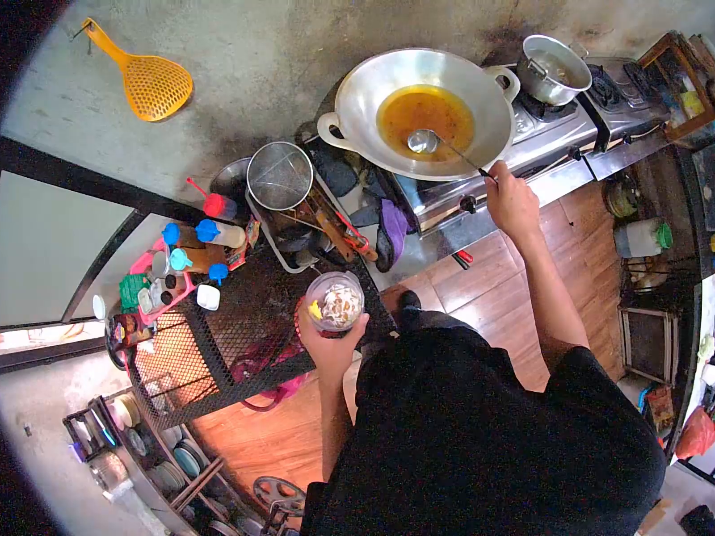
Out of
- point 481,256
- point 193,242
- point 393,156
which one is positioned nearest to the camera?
point 393,156

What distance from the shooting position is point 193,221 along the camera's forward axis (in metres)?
0.63

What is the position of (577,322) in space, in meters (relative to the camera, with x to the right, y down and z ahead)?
(0.325, 0.083, 0.308)

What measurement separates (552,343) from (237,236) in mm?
819

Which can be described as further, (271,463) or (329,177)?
(271,463)

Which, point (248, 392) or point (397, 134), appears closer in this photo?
point (397, 134)

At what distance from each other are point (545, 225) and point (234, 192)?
1688 mm

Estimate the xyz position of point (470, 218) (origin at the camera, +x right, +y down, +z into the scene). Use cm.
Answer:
(31.9, -14.3, 73.1)

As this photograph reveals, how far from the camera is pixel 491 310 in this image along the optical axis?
143.5cm

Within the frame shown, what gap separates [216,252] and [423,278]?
43.38 inches

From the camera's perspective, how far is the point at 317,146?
75.0cm

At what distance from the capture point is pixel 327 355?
424mm

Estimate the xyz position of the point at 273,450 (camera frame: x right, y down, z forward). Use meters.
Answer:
(-0.614, 1.203, 1.488)

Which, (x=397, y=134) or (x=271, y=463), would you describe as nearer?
(x=397, y=134)

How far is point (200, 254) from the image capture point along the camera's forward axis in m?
0.73

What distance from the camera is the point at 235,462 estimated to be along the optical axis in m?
1.49

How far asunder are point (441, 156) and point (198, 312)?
86.7cm

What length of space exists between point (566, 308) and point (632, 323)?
5.862ft

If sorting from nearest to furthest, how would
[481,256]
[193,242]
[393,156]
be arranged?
[393,156] → [193,242] → [481,256]

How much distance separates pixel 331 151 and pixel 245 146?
251mm

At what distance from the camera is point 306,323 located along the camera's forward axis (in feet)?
1.39

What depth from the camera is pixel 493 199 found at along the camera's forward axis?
0.38m

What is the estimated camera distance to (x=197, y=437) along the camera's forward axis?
4.945ft
